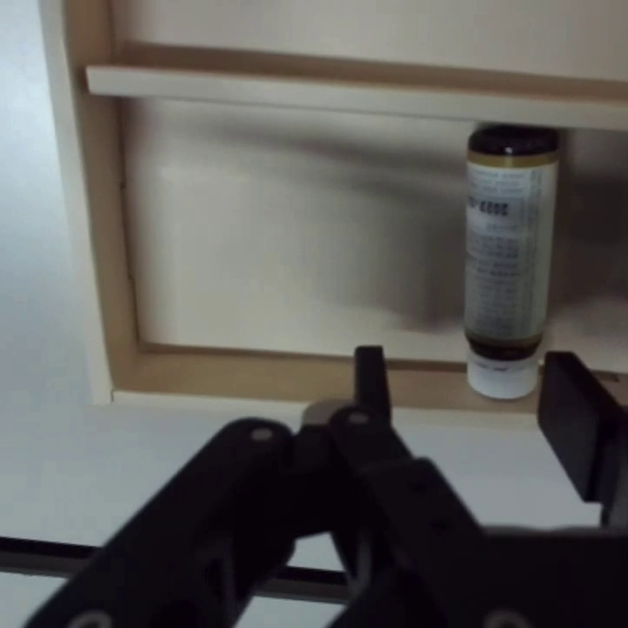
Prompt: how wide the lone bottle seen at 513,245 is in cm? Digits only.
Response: 2.4

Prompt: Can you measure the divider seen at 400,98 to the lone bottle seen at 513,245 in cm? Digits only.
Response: 5.0

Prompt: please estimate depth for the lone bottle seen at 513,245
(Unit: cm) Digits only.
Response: 17.5

